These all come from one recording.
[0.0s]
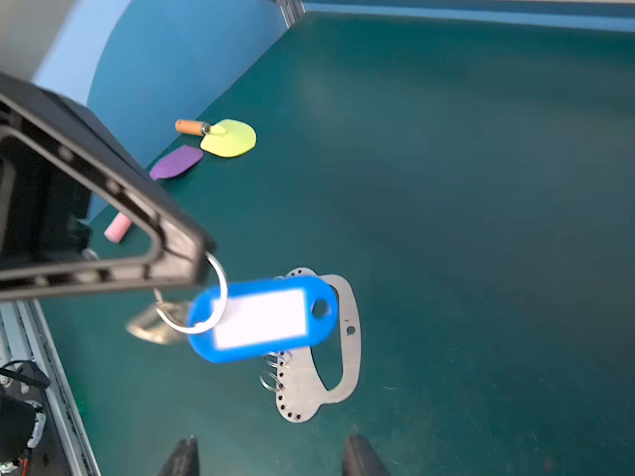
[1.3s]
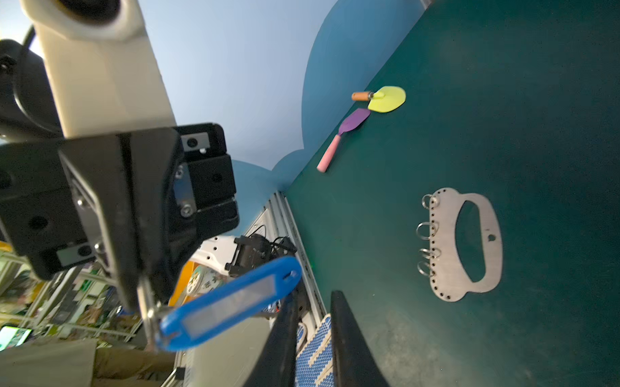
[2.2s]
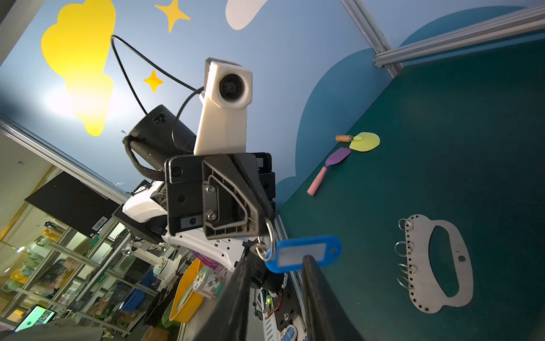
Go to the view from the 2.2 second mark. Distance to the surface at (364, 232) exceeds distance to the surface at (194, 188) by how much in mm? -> Looks like 272 mm.
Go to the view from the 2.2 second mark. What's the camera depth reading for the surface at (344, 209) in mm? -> Roughly 518 mm.
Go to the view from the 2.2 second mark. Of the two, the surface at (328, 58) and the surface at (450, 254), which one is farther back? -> Looks like the surface at (328, 58).
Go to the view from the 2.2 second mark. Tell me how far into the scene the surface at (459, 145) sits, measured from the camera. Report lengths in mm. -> Estimated at 391 mm.
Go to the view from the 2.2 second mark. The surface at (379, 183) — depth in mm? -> Looks like 484 mm.
